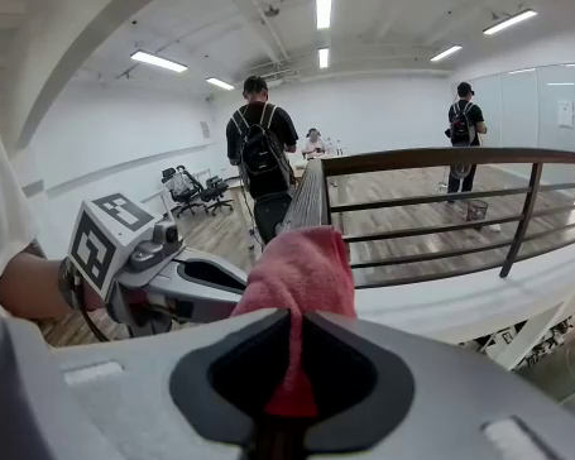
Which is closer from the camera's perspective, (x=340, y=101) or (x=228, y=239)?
(x=228, y=239)

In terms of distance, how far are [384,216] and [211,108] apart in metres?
6.020

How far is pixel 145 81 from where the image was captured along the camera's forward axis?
283.3cm

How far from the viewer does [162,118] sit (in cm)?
362.5

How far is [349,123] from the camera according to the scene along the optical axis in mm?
4832

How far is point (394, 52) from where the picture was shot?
345.7cm

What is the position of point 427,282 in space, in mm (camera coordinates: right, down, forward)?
(877, 342, 1026)

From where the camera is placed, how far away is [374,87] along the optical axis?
4.299 m

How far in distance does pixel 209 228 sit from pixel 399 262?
2697 millimetres

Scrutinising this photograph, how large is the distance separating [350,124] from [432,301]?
528.5 centimetres

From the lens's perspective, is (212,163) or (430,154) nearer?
(430,154)

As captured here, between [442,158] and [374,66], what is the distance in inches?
221.96

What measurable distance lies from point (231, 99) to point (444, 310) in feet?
21.770

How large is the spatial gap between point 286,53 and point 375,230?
15.610 ft

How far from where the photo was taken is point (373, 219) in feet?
7.010

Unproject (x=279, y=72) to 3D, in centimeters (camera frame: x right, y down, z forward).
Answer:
(-23.7, -412.5, 414.4)

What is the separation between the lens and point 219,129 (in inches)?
215.13

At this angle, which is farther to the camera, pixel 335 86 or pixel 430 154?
pixel 335 86

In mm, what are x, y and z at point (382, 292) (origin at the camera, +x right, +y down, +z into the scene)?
(571, 386, 1068)

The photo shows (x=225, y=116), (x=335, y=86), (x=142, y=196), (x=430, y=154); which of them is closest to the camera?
(x=430, y=154)

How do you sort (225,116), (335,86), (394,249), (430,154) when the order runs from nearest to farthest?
(430,154)
(394,249)
(335,86)
(225,116)

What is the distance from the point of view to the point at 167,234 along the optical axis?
18.4 cm

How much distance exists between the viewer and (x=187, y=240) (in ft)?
8.574
